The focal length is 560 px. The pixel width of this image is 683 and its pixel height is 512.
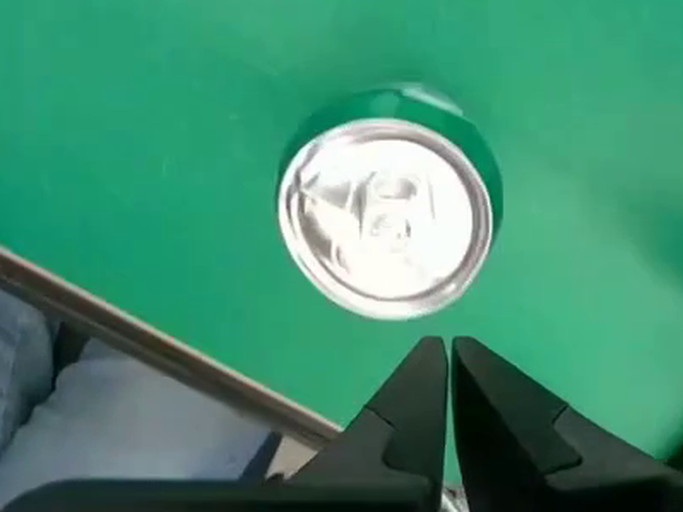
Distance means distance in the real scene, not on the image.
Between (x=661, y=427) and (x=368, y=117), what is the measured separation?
10.55 inches

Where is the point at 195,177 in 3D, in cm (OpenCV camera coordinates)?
(-6.9, -3.8, 28.0)

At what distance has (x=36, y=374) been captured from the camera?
2.206 ft

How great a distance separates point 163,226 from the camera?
0.957ft

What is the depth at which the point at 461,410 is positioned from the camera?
3.51 inches

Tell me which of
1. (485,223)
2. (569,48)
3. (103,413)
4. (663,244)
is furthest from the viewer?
(103,413)

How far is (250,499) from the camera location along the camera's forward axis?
34mm

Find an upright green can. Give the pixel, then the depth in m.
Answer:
(386, 220), 0.145 m

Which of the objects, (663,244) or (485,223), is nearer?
(485,223)

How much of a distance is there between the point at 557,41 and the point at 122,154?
0.209m

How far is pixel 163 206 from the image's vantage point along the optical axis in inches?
11.32

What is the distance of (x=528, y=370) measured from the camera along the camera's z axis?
294 millimetres

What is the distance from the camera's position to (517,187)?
0.261 metres

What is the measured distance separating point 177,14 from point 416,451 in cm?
24.4

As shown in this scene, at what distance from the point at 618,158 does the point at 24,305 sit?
0.630 metres

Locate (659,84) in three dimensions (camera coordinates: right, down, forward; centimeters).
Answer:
(14.3, -7.7, 23.5)

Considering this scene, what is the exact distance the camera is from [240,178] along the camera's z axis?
277 millimetres

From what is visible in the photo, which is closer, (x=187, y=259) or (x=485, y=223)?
(x=485, y=223)
